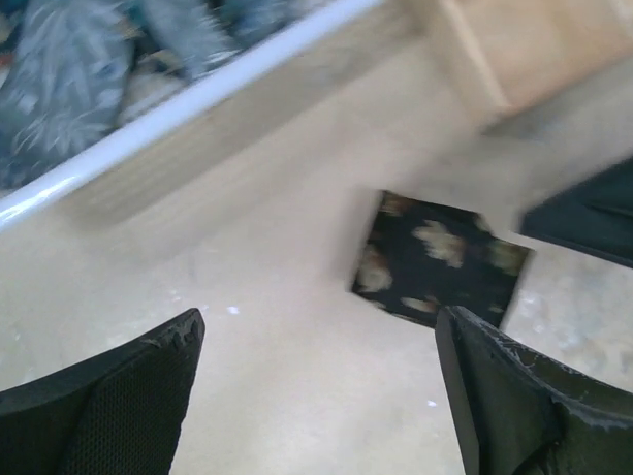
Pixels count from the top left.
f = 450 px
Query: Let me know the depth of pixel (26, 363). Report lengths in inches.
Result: 13 in
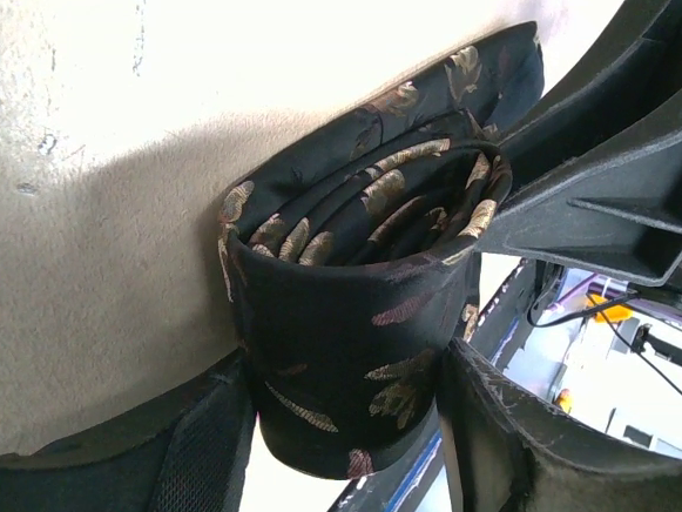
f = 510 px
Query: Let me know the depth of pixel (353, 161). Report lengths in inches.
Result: 6 in
